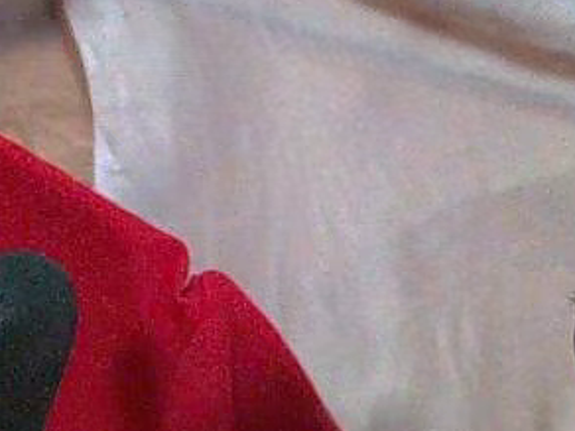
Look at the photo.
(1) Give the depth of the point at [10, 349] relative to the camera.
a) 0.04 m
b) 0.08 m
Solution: b
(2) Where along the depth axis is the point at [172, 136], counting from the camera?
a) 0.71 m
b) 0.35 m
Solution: b
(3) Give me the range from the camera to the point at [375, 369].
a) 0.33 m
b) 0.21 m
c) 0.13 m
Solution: a
